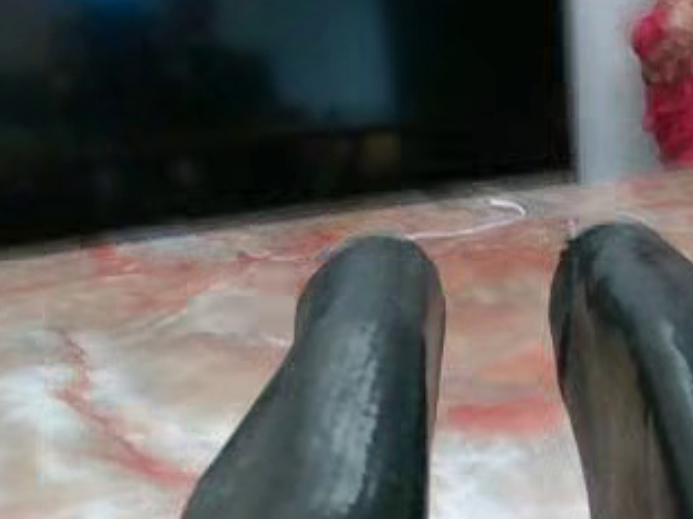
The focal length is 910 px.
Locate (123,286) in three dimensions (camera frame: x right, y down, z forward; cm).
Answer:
(-19.0, 2.5, 80.6)

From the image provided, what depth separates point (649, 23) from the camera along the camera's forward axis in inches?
55.11

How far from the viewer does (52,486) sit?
0.446 metres

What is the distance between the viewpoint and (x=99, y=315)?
0.718 m

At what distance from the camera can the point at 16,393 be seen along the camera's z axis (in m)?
0.575

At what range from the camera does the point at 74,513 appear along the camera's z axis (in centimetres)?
41.7

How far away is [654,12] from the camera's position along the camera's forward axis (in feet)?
4.629

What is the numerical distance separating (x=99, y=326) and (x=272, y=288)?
136 millimetres

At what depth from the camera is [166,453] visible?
465 mm

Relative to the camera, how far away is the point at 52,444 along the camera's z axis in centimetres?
49.2

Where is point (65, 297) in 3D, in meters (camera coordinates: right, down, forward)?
(-0.232, 0.034, 0.786)

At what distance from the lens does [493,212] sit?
91.0cm

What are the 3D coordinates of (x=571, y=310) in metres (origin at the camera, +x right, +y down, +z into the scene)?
(0.023, 0.005, 0.092)
